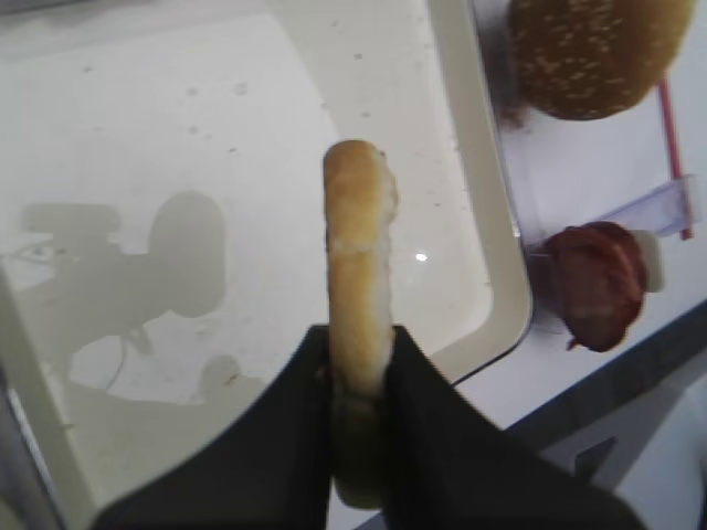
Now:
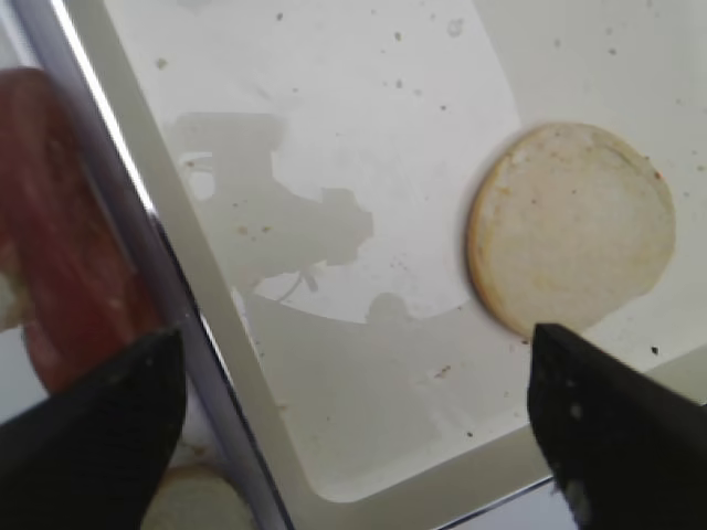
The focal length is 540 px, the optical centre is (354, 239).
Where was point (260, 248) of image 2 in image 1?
[55, 269]
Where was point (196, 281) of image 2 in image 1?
out of view
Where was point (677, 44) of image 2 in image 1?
[407, 112]
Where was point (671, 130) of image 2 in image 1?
[409, 175]
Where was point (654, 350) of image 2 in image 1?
hidden
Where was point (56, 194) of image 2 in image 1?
out of view
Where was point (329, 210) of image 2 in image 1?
[124, 234]
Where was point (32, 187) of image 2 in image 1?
out of view
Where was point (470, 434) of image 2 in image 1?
hidden
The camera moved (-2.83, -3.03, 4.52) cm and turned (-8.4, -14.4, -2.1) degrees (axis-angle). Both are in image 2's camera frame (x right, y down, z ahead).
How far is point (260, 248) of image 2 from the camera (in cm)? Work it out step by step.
Same point in image 1: (55, 269)
Lens distortion: small
With the camera's turn undone = (55, 269) rotated by (8.4, 14.4, 2.1) degrees = (214, 183)
Parallax in y = 183 − 248 = -65 px
Pixels from centre = 183 − 239 = -56 px
Depth = (focal length × move down − pixels from centre × move ahead) / parallax = (540 × (-3.03) − (-56) × 4.52) / (-65) = (-1636.2 − (-253.12)) / (-65) = -1383.08 / (-65) = 21.3 cm
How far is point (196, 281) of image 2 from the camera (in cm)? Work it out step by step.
Same point in image 1: out of view, so can't triangulate
Depth by eye ≈ 20.0 cm
